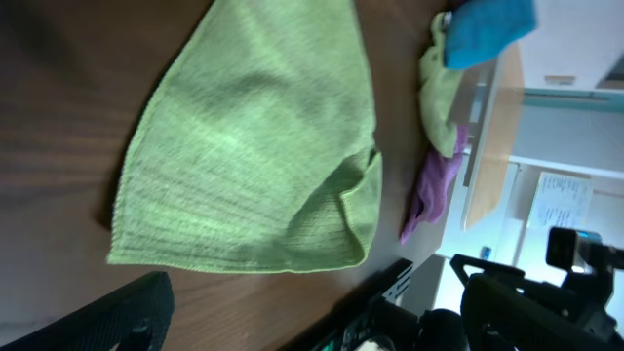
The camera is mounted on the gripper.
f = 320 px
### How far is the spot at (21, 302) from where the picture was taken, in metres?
0.147 meters

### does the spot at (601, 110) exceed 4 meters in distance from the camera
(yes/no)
no

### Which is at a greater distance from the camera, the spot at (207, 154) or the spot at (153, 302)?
the spot at (207, 154)

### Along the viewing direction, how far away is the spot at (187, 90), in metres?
0.189 meters

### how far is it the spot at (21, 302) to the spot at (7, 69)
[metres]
0.105 meters

